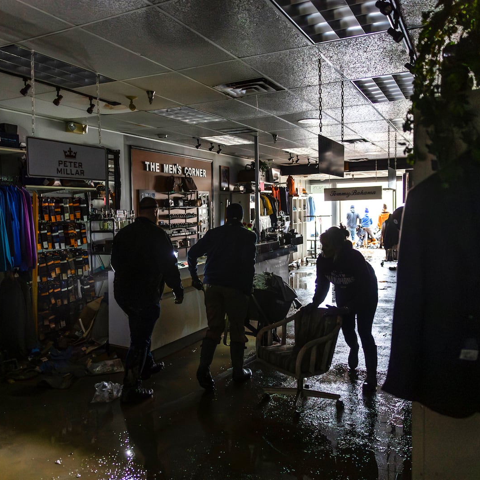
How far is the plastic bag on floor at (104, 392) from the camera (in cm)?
414.8
